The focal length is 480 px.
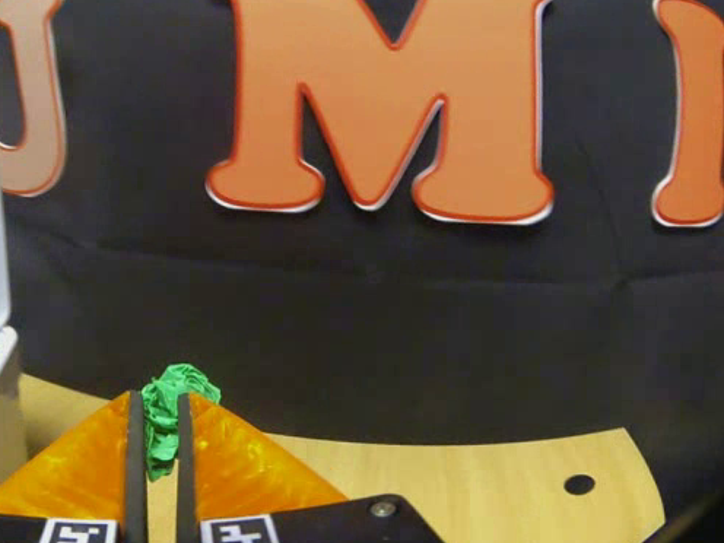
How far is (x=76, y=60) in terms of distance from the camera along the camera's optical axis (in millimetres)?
383

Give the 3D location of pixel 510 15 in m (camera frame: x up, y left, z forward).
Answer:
(0.252, -0.174, 0.381)

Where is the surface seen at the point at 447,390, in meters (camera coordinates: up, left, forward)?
(-0.157, -0.113, 0.542)

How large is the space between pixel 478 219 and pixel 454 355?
172mm

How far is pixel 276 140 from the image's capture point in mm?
416

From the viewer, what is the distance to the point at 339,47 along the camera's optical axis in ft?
1.268

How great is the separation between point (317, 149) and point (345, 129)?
0.034m

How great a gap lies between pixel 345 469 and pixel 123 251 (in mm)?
409

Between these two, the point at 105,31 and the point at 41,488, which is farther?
the point at 105,31

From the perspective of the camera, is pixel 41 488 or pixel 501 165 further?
pixel 501 165

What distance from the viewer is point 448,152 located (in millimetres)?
422

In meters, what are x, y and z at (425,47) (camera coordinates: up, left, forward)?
(0.220, -0.077, 0.389)

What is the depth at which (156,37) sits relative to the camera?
37.9 cm

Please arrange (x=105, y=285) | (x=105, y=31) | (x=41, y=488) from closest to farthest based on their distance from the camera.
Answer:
(x=41, y=488), (x=105, y=31), (x=105, y=285)

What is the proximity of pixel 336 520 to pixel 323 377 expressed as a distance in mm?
462

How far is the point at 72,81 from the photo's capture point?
392 millimetres

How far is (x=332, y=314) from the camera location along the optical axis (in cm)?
49.4

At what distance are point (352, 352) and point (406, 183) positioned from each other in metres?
0.212

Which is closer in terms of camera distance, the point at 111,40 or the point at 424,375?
the point at 111,40

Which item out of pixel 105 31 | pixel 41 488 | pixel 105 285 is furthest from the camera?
pixel 105 285

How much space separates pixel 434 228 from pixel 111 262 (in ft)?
1.161

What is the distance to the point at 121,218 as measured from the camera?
451 mm

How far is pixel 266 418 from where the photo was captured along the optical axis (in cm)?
56.9
